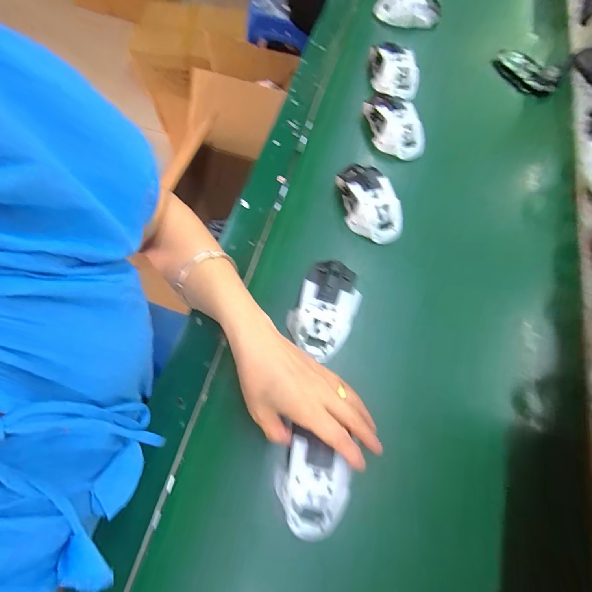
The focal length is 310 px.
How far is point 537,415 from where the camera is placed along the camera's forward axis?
394 millimetres

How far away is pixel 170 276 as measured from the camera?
1.133ft

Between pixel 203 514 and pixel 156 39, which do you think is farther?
pixel 156 39

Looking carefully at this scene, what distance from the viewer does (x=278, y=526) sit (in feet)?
1.48

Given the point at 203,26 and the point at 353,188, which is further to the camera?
the point at 203,26

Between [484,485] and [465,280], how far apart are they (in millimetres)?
321

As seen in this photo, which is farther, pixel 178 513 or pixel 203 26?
pixel 203 26

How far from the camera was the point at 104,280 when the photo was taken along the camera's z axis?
0.22 metres

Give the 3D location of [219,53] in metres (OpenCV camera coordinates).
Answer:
(-0.280, -0.886, 1.143)

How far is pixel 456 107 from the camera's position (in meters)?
0.63

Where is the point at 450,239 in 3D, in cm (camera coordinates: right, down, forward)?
(30.1, -11.1, 61.0)

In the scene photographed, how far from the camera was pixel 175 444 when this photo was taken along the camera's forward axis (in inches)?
12.07

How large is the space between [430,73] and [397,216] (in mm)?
407

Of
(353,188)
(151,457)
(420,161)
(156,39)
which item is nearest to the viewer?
(151,457)

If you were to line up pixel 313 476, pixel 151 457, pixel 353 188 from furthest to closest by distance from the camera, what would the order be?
pixel 353 188 → pixel 151 457 → pixel 313 476

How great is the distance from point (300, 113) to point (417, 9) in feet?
0.94

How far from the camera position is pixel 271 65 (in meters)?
1.05

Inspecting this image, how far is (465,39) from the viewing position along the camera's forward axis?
0.54 metres

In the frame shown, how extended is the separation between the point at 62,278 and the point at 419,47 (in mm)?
684

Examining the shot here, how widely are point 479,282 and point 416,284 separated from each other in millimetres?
127

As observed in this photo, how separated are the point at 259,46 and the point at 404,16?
68.0 centimetres

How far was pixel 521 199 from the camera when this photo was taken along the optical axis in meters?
0.52

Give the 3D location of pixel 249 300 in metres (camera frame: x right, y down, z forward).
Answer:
(-0.046, 0.004, 0.309)
